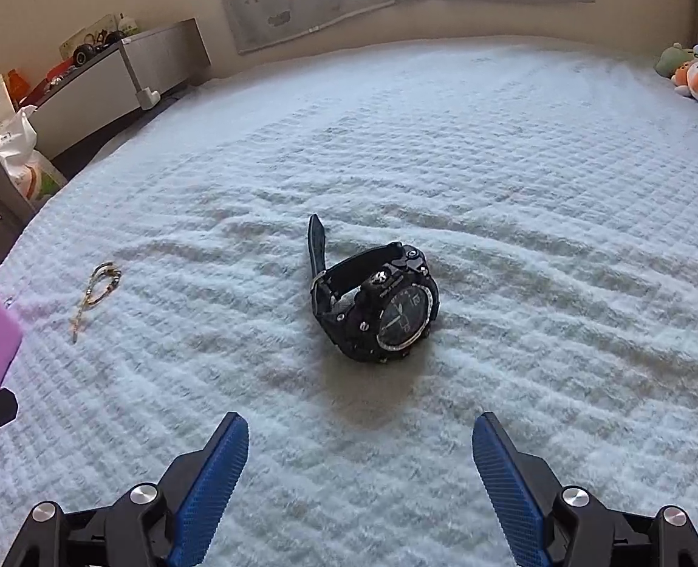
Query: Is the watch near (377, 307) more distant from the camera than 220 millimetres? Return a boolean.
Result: False
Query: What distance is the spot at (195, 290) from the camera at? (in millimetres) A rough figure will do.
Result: 279
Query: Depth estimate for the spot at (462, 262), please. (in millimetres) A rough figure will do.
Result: 239
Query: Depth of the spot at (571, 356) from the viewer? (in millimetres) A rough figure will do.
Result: 175
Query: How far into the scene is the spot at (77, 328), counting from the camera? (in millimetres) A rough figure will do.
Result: 289
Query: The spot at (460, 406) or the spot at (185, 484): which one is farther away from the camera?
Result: spot at (460, 406)
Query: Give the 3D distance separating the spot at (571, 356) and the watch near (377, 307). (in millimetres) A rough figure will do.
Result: 111
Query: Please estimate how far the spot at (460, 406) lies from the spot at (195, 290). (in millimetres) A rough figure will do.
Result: 215
